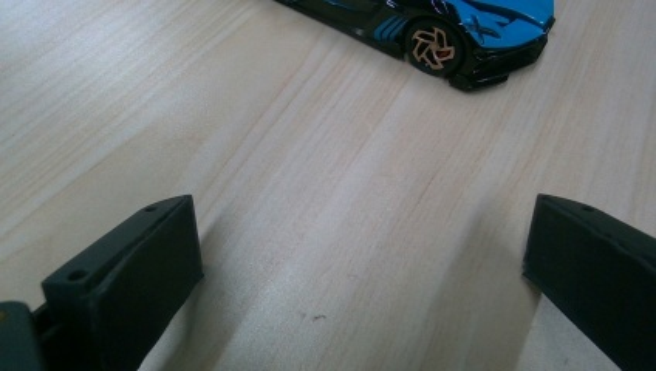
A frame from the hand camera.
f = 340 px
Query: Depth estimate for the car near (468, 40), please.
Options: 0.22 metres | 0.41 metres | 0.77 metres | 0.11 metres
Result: 0.11 metres
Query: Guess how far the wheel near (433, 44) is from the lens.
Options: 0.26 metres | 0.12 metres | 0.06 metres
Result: 0.12 metres
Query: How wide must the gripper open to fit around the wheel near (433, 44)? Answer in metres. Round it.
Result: 0.02 metres
